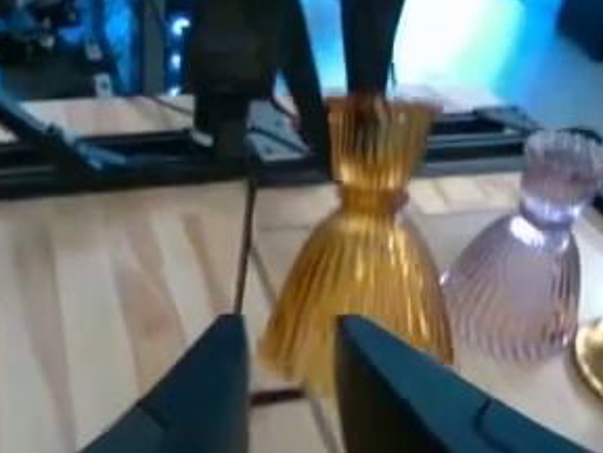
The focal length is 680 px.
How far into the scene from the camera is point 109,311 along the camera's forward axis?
50.9 cm

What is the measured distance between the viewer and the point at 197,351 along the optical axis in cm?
8.8

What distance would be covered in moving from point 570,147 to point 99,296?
356 mm

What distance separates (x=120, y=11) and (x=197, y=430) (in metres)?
2.36

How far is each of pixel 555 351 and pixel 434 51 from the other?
3.14m

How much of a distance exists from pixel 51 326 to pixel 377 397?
0.45 m

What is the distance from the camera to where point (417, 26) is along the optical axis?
140.01 inches

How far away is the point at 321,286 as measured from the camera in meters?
0.22

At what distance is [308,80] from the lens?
0.22 meters

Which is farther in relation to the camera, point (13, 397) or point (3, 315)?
point (3, 315)

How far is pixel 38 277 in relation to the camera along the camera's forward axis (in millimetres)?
527

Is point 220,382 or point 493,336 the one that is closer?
point 220,382

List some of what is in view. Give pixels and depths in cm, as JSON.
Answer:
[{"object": "amber holder", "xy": [359, 261], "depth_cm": 22.2}]

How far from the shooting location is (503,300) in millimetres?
332

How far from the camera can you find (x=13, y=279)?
0.52 meters

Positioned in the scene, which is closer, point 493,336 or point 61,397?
point 493,336

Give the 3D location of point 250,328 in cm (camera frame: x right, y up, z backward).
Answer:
(-4.0, -7.7, -51.7)

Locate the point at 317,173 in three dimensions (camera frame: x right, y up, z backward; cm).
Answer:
(1.4, 5.4, -69.3)
